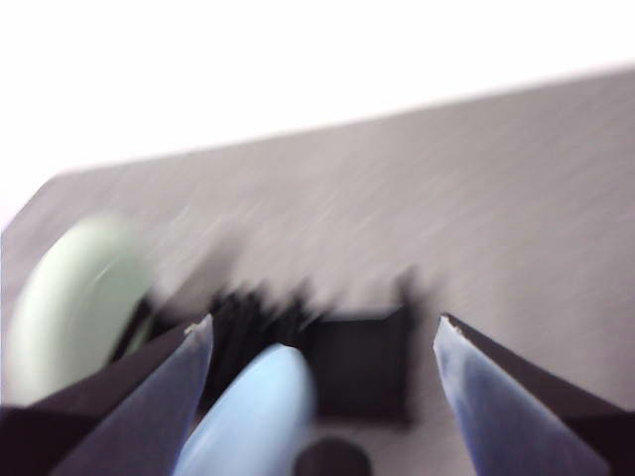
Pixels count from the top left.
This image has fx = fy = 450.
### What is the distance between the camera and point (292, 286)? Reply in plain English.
In this image, the depth of point (292, 286) is roughly 55.7cm.

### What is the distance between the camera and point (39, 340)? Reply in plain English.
In this image, the depth of point (39, 340) is roughly 39.5cm.

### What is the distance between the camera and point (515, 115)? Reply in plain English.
In this image, the depth of point (515, 115) is roughly 64.5cm.

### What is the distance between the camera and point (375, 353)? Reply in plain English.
In this image, the depth of point (375, 353) is roughly 45.2cm.

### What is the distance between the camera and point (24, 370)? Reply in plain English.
In this image, the depth of point (24, 370) is roughly 39.5cm.

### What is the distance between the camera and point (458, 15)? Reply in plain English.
In this image, the depth of point (458, 15) is roughly 64.5cm.

